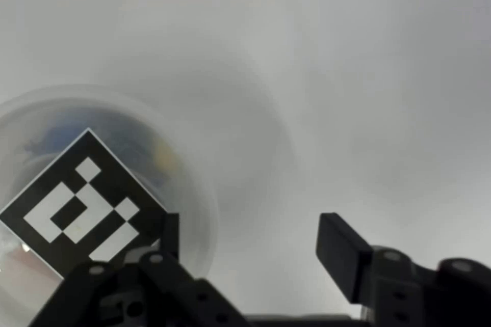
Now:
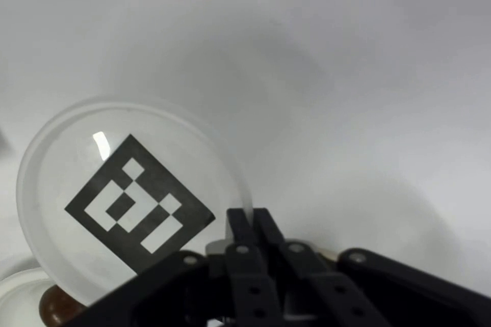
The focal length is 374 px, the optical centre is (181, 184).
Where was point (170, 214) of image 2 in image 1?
moved
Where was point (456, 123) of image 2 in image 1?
[283, 64]
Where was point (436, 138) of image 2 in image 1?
[262, 75]
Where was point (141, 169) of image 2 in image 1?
moved
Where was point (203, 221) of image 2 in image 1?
moved
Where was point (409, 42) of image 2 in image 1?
out of view
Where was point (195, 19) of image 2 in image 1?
out of view
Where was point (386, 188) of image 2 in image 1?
[203, 116]
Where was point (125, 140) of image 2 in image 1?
moved
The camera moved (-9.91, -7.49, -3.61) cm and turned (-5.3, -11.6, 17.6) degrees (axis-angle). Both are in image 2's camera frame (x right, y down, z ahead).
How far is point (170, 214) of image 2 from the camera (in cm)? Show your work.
In image 1: it moved, so can't triangulate
Estimated depth ~ 19.1 cm
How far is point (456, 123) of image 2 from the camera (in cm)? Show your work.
In image 1: (283, 64)
Lens distortion: small
Without the rotation = (283, 64) rotated by (5.3, 11.6, -17.6) degrees = (322, -26)
Shift in y = -26 - 123 = -149 px
Pixels from centre = -26 - 184 = -210 px
Depth = (focal length * move down - pixels from centre * move ahead) / shift = (374 * (-7.49) - (-210) * (-3.61)) / (-149) = (-2801.26 - 758.1) / (-149) = -3559.36 / (-149) = 23.9 cm
